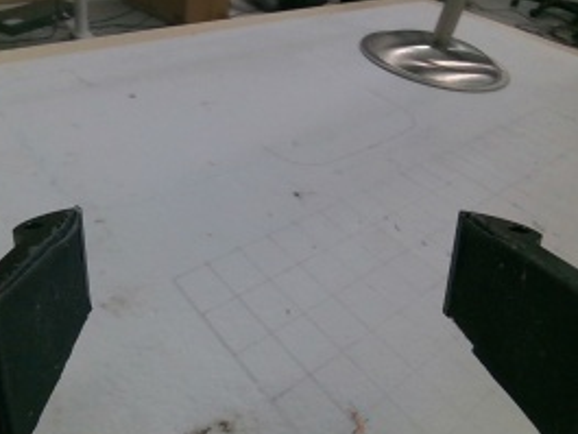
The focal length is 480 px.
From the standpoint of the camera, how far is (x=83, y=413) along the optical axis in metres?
0.160

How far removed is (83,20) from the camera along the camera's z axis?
1.789 meters

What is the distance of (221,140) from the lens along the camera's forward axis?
31.8cm

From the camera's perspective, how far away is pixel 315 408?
0.599 ft

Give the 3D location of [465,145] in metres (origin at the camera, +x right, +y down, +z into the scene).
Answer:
(0.131, -0.054, 0.377)

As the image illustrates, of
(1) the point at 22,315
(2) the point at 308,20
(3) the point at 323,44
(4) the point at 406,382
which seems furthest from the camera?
(2) the point at 308,20

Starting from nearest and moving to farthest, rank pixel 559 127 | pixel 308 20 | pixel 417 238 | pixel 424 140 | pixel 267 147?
pixel 417 238, pixel 267 147, pixel 424 140, pixel 559 127, pixel 308 20

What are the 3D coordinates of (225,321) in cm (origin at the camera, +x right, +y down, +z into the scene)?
(-2.8, 4.5, 20.4)

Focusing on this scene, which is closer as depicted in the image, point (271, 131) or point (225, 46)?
point (271, 131)

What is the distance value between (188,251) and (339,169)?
0.418 feet

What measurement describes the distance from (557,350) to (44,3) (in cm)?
244.4

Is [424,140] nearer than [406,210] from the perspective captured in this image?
No

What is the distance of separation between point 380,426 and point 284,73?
320 mm

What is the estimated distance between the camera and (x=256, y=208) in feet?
0.884

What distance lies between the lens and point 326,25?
1.823ft

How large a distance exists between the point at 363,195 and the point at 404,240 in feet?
0.138

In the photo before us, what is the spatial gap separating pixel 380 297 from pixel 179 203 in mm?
116

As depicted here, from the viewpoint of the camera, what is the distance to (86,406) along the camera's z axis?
0.162m

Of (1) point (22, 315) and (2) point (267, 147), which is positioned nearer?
(1) point (22, 315)

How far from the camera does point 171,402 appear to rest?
0.171 m

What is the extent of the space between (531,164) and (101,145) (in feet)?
0.997

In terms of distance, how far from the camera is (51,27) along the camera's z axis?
1948mm

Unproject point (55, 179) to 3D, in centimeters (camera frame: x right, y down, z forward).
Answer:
(-13.2, -2.1, 25.3)
